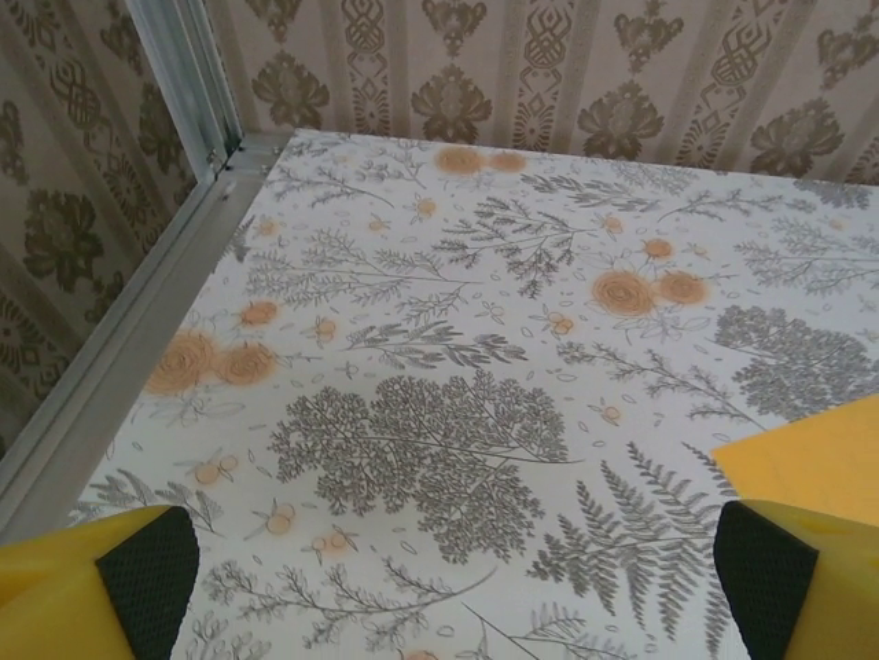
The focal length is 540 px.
how far the flowered table cover at pixel 437,404 from gripper fingers Answer: Approximately 8.1 inches.
Do I correct left or right to get aligned with the thin bright orange paper sheet at pixel 816,464? Answer: Looks like right.
how far ahead of the gripper tips is the thin bright orange paper sheet at pixel 816,464 along its axis Answer: About 6.0 inches along the axis.
